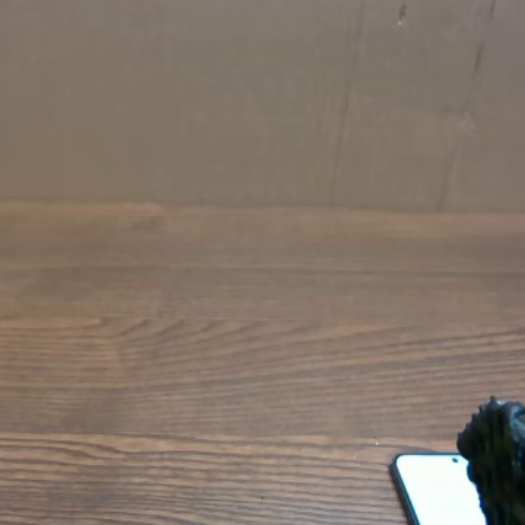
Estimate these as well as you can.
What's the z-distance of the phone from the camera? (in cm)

26.2

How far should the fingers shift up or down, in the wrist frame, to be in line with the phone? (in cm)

down by 15.6

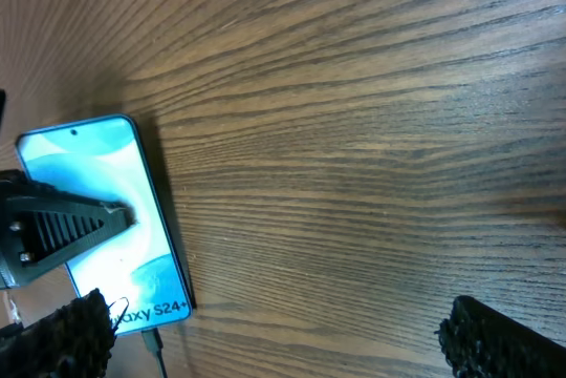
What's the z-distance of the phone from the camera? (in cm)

22.0

